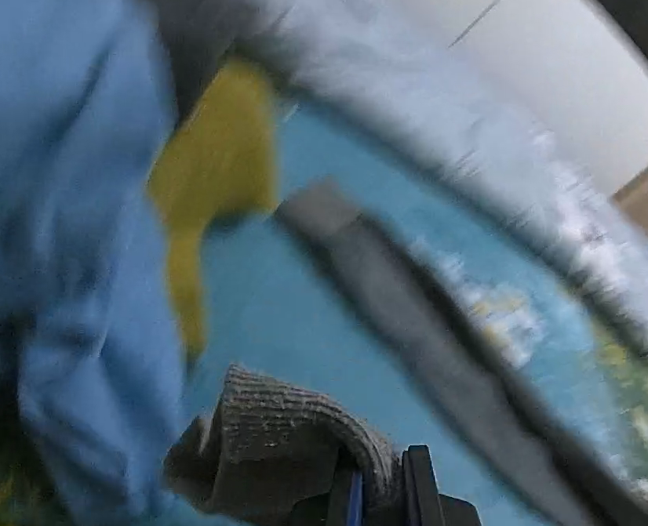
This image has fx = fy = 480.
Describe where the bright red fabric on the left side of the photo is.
The large fabric on the left is blue, not red.

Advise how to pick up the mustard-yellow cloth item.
Pinch a fold of the fabric gently and lift it slowly so it doesn't drag the neighbouring clothes along.

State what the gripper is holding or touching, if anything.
It is gripping a piece of grey knitted fabric with a ribbed edge.

How much is the distance from point 536,139 to the spot at 470,375? No need to be exact.
Approximately 1.00 m.

Let me check the distance from point 369,100 to point 128,167. No need to be exact.
Approximately 0.50 m.

Does the gap between the lens and the spot at 470,375 exceed 0.7 m? Yes or no?
No.

Of point 246,481 and point 536,139, which is a longer way from the camera?
Point 536,139.

